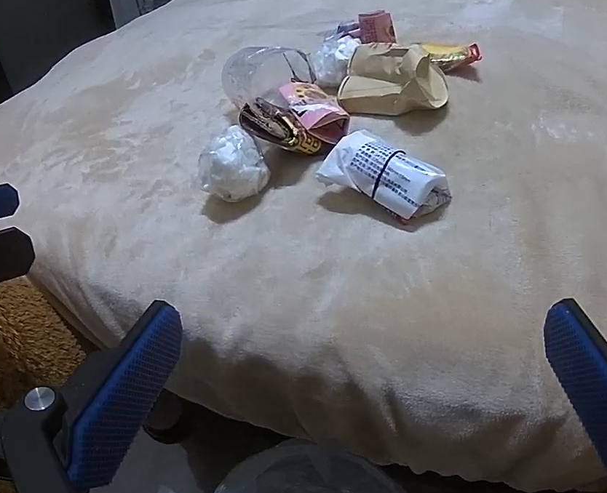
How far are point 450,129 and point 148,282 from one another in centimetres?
25.6

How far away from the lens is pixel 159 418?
0.60 metres

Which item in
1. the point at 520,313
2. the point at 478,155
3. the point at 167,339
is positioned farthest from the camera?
the point at 478,155

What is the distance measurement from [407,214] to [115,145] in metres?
0.32

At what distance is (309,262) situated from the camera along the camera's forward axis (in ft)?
0.94

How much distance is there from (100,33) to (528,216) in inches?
71.90

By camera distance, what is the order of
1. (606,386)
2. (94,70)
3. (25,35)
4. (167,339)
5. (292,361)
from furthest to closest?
(25,35) → (94,70) → (292,361) → (167,339) → (606,386)

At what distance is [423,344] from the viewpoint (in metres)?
0.24

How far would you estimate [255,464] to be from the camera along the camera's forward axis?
507 mm

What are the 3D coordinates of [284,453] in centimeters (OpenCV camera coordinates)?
(-3.0, 26.0, 51.9)

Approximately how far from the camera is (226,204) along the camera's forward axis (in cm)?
34.3

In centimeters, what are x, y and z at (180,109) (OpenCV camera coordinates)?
(-13.5, -14.3, 45.5)

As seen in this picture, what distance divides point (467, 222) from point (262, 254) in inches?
5.42

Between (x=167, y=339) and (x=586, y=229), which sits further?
(x=586, y=229)

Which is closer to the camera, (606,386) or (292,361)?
(606,386)

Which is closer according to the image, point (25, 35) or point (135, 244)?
point (135, 244)

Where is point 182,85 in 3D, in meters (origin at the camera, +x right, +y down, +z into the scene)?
(-0.147, -0.184, 0.489)

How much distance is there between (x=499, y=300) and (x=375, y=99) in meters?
0.19

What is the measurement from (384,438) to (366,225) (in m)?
0.14

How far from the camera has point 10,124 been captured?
20.98 inches

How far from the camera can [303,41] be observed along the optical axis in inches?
19.09

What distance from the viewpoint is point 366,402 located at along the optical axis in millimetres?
253

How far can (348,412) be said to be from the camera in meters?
0.27
